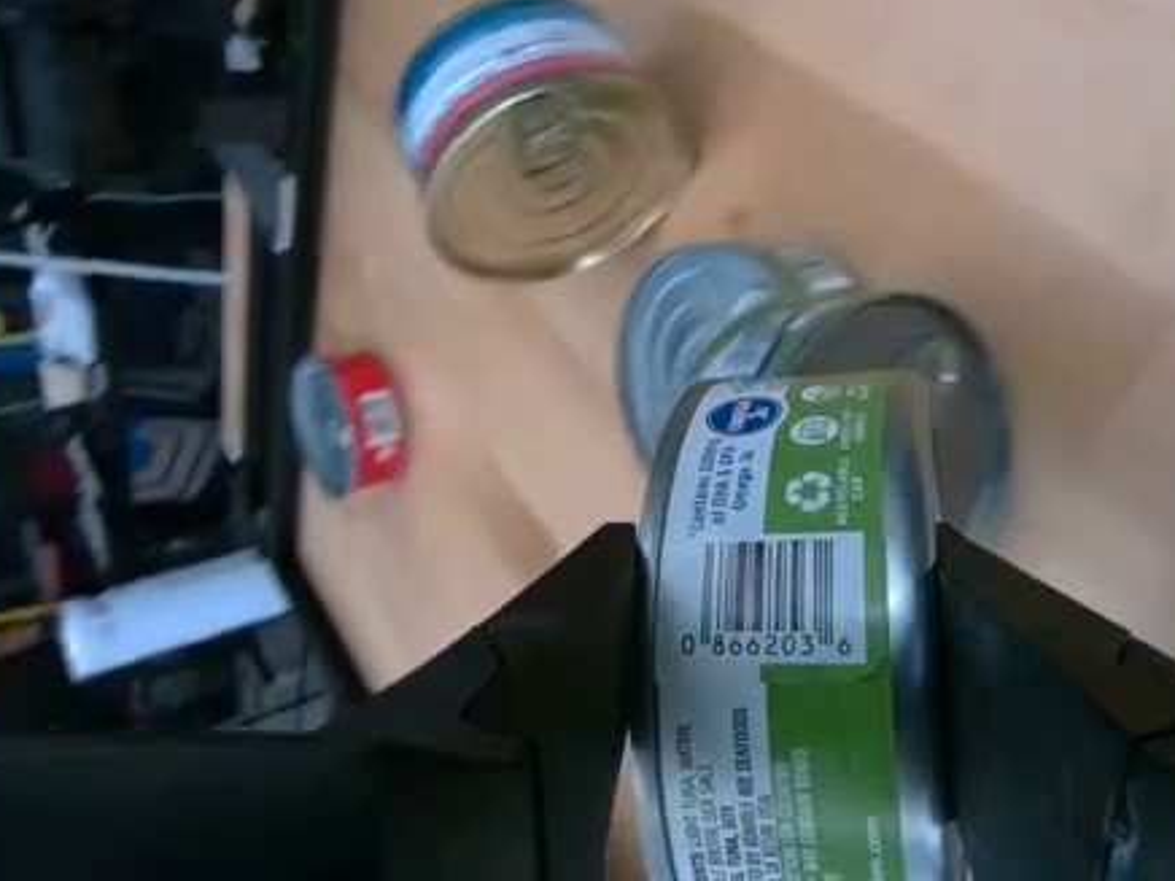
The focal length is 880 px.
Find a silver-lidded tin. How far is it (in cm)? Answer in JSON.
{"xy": [782, 734], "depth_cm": 9.1}
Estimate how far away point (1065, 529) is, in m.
0.21
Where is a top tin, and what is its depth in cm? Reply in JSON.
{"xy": [537, 130], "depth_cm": 25.3}
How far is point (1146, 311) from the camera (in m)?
0.19
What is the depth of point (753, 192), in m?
0.27
